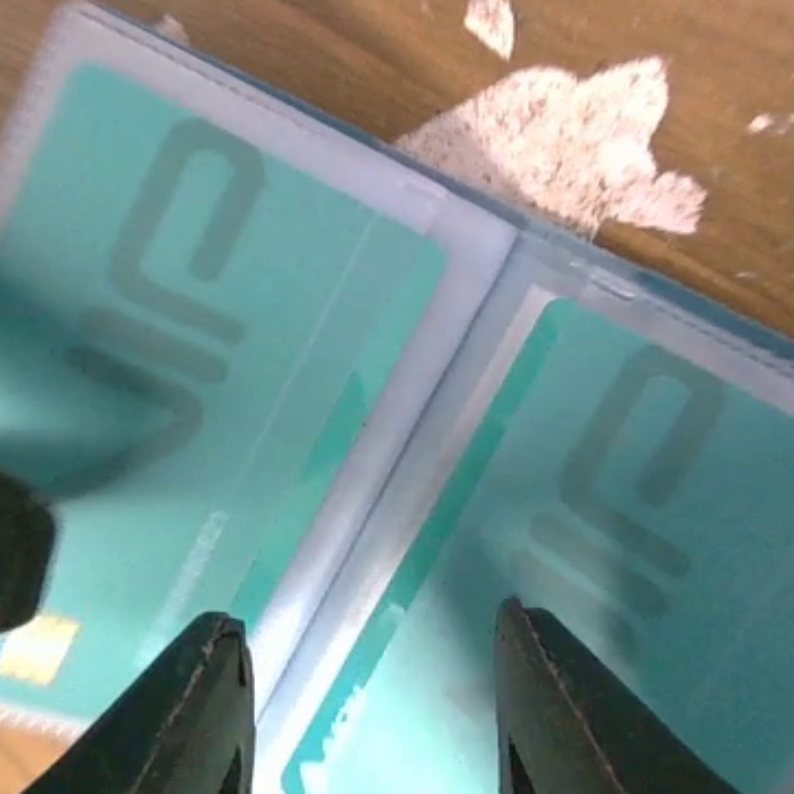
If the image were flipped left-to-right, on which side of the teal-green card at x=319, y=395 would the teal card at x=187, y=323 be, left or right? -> right
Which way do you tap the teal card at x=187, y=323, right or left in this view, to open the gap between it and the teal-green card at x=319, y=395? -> left
